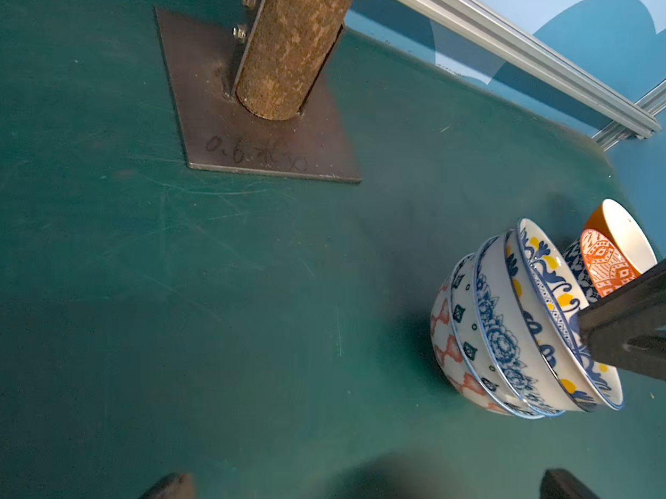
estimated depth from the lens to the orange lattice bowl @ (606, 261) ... 39 cm.
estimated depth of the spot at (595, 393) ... 16 cm.
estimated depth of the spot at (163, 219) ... 22 cm.
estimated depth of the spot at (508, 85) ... 55 cm.
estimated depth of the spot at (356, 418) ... 21 cm.
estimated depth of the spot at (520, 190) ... 44 cm.
